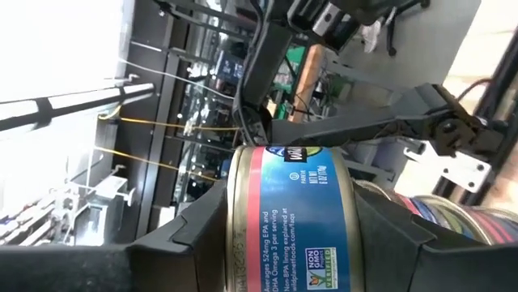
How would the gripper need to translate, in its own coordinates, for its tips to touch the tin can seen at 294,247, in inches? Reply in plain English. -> Along the gripper's own axes, the tin can seen at 294,247 is offset from the fingertips by 0.0 inches to the right, 0.1 inches down and 1.1 inches back.
